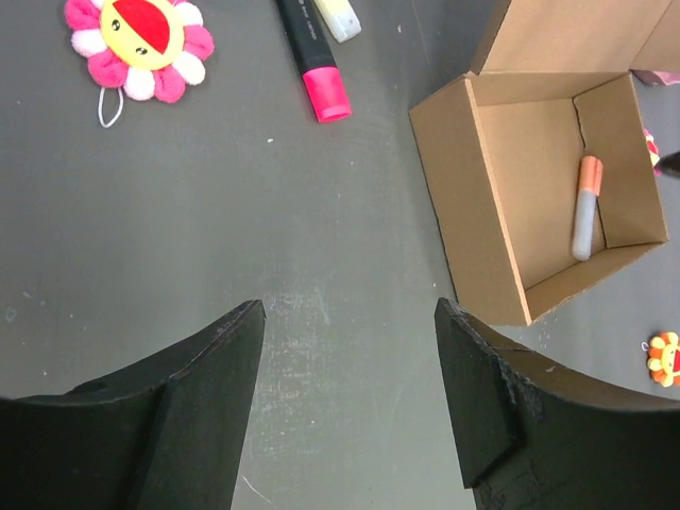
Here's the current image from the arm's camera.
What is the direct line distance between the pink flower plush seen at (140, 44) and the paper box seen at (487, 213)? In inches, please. Approximately 9.3 inches
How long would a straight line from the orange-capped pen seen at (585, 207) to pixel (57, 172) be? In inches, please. Approximately 18.4 inches
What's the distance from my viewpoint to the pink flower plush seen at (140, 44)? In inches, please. Approximately 8.5 inches
